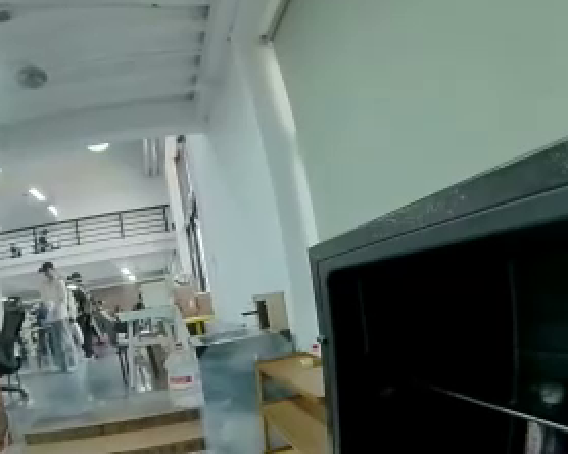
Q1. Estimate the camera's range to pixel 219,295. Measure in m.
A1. Roughly 3.364 m.

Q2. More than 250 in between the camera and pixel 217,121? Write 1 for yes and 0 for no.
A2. 0

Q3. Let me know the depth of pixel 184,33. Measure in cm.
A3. Roughly 215.5 cm.

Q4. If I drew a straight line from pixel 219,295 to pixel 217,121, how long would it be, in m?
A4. Roughly 1.843 m.

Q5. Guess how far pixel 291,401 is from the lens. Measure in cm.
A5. Roughly 141.7 cm.

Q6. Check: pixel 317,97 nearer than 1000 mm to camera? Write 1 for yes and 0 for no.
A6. 0

